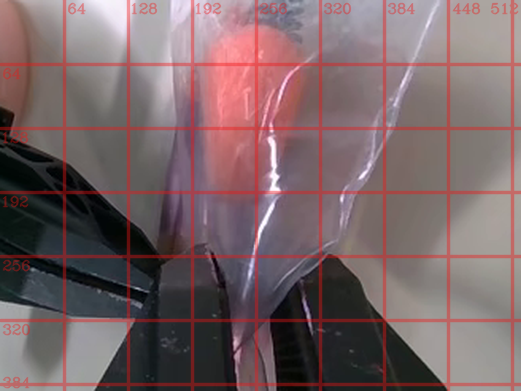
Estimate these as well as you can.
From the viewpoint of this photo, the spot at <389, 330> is 3.1 in away.
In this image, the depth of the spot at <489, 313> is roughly 3.8 in.
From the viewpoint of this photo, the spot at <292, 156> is 3.4 in away.
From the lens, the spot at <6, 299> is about 5.1 in away.
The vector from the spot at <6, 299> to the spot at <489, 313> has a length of 3.8 in.
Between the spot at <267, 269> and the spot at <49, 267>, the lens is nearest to the spot at <267, 269>.
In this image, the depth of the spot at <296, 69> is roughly 3.4 in.
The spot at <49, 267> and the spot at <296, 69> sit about 2.7 in from each other.
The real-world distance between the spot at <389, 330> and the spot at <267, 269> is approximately 0.7 in.
